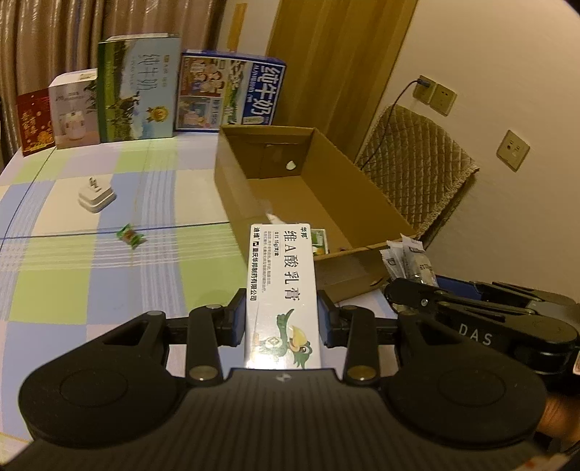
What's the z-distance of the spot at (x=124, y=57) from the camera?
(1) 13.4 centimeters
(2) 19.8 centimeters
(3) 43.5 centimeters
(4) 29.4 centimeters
3
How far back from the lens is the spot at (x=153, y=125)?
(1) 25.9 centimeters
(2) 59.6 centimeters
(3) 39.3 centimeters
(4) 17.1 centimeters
2
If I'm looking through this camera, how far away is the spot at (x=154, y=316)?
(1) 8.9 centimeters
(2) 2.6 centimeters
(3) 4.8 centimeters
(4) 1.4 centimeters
1
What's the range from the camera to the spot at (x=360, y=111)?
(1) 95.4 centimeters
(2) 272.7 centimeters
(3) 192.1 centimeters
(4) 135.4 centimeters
1
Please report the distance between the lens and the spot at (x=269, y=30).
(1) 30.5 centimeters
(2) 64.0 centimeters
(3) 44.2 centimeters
2
